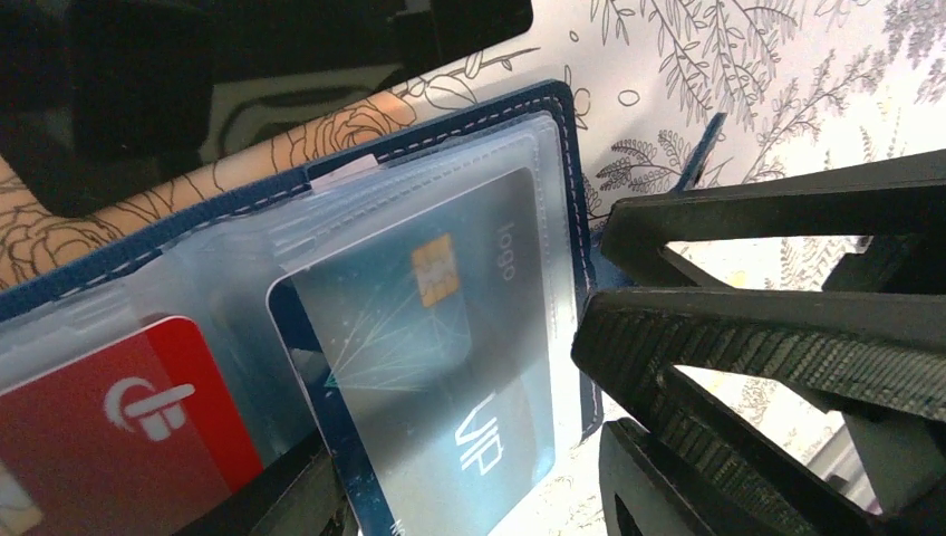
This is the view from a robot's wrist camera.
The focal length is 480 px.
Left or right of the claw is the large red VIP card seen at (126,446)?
Left
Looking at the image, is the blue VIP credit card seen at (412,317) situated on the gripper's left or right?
Left
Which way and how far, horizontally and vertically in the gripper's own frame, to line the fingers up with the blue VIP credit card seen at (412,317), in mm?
Left 14 mm, then up 25 mm
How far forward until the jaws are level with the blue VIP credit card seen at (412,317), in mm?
6 mm
